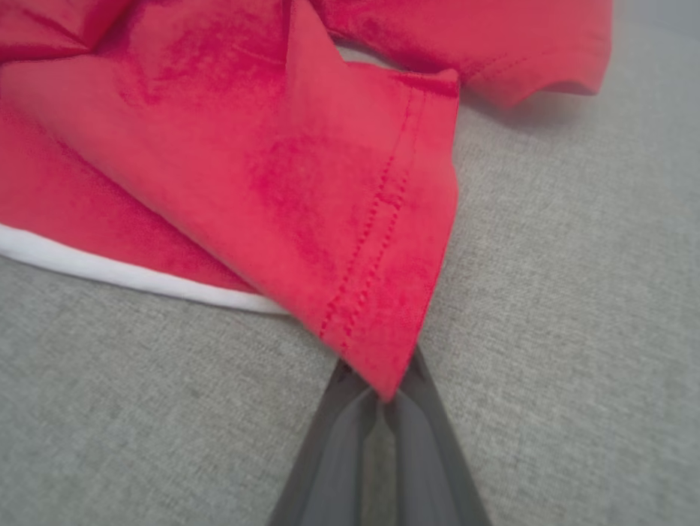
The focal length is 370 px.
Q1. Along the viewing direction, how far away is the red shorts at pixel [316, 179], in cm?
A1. Close to 10.5 cm.

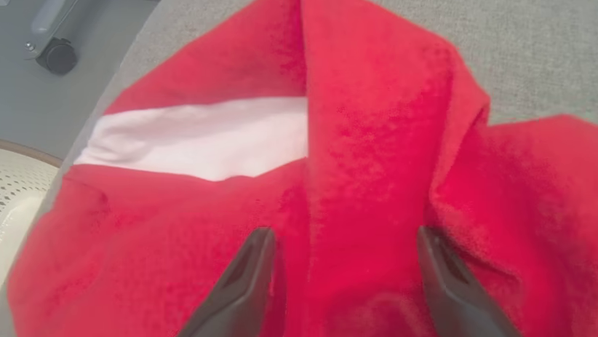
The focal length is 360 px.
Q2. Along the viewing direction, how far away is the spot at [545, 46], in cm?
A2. Close to 16.2 cm.

